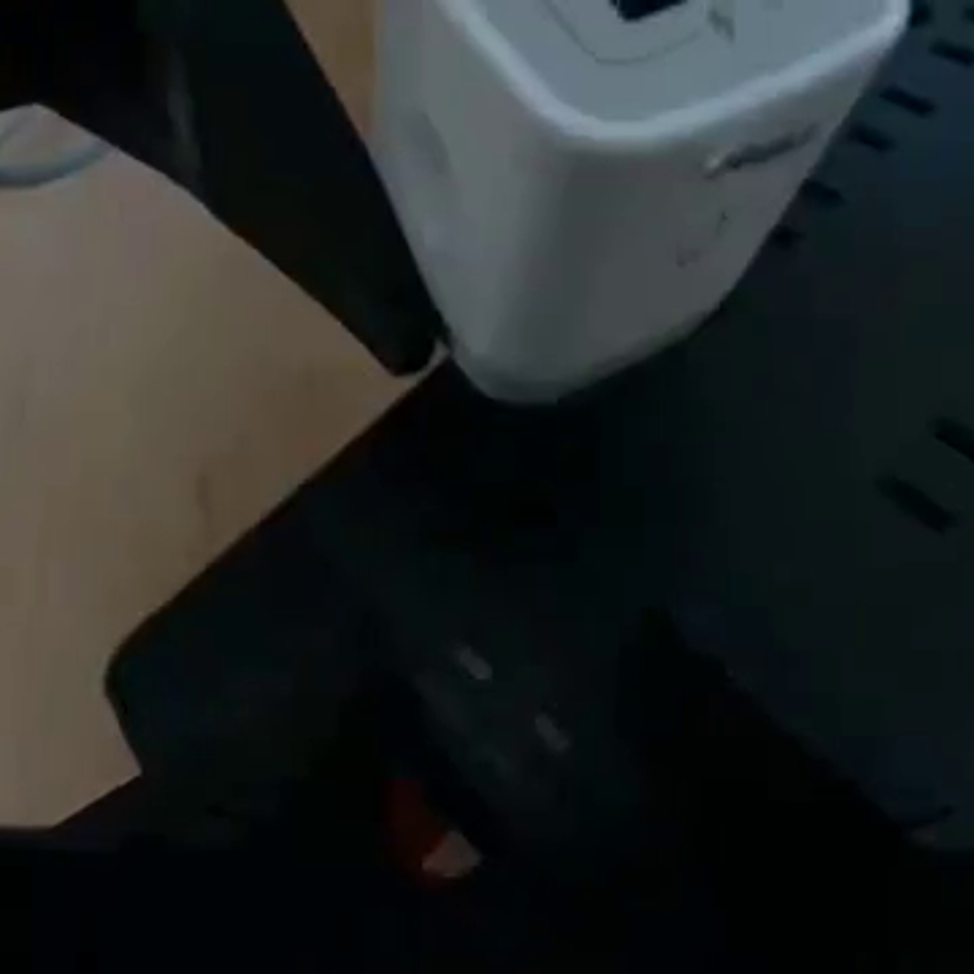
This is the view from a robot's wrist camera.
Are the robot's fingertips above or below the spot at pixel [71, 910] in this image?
above
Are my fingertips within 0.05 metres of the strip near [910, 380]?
nope
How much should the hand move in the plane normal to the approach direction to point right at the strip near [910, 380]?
right by 0.057 metres and up by 0.027 metres
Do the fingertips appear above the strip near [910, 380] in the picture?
nope
